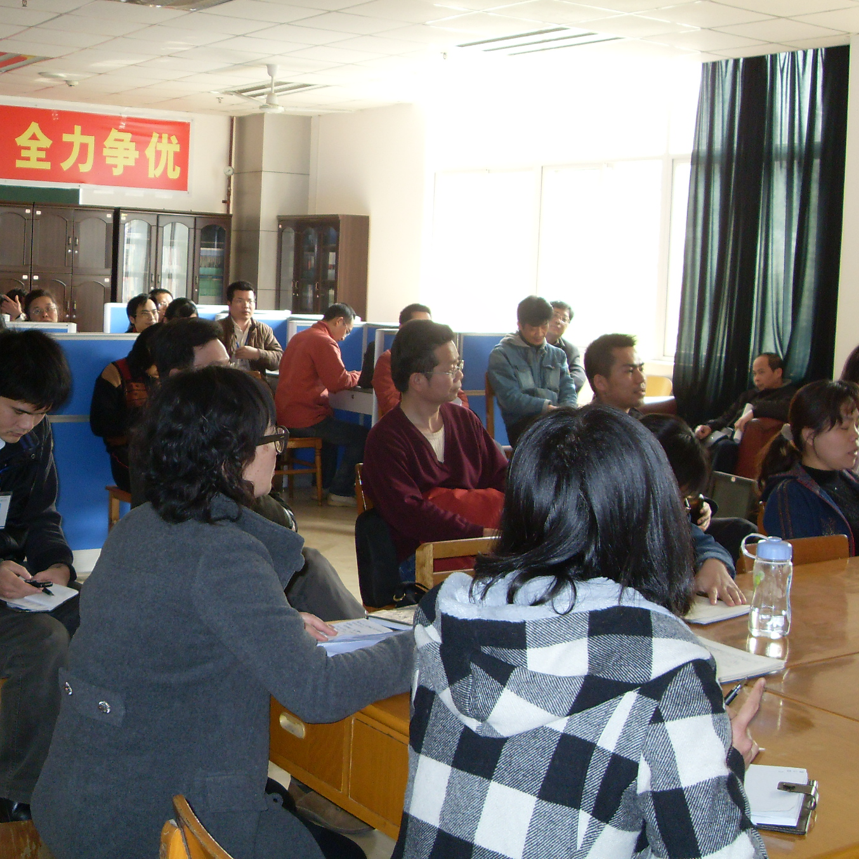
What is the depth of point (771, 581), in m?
2.50
